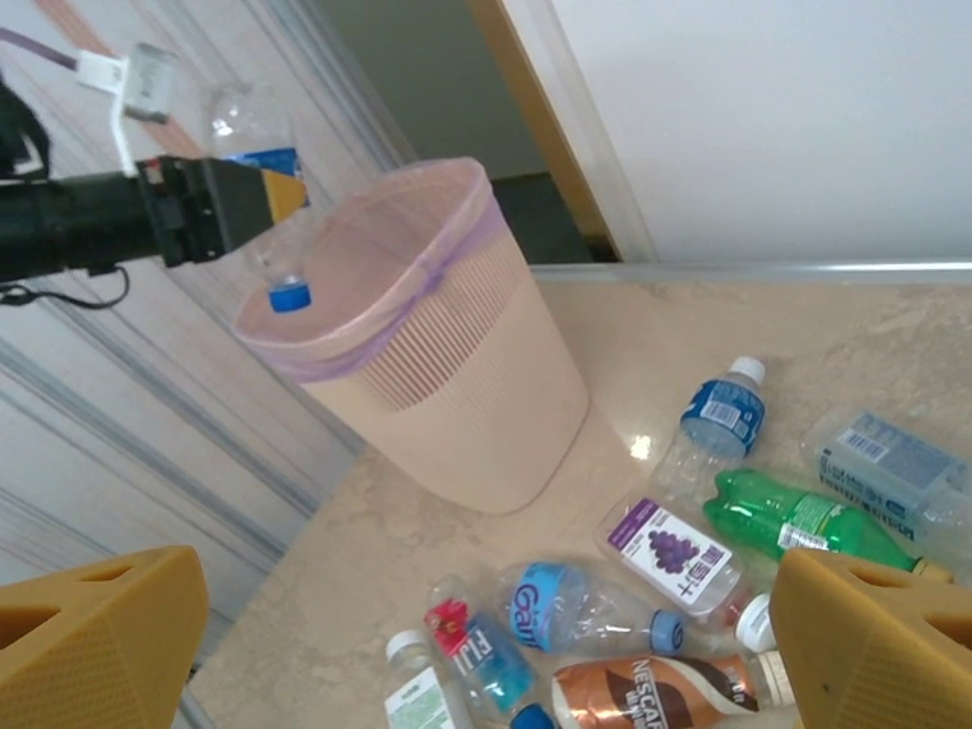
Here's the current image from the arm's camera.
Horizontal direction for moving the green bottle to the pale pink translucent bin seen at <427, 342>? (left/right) left
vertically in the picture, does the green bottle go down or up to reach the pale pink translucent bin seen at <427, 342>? up
